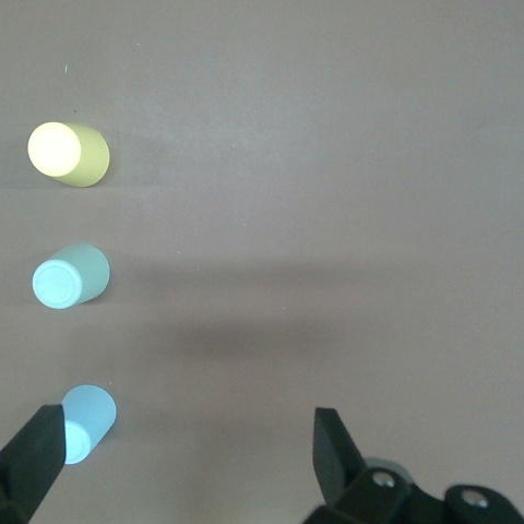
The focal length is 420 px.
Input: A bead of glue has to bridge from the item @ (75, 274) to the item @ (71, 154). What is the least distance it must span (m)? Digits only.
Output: 0.069
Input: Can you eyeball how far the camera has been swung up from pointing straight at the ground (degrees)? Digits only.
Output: 10
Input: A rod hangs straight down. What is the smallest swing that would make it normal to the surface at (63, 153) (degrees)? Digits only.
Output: 10
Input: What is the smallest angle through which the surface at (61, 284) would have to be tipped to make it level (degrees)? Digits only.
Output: 2
